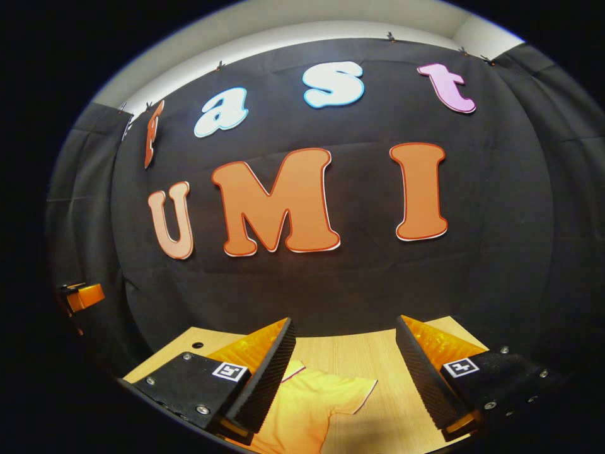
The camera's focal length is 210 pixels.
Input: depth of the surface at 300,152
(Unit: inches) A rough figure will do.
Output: 20 inches
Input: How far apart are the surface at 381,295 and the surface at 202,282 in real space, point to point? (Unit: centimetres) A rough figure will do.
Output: 63 centimetres
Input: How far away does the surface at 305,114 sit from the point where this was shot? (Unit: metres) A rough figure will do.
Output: 0.50 metres
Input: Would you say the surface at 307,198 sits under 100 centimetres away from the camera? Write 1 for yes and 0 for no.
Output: 1
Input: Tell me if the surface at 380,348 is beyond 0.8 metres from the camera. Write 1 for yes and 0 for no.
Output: 0
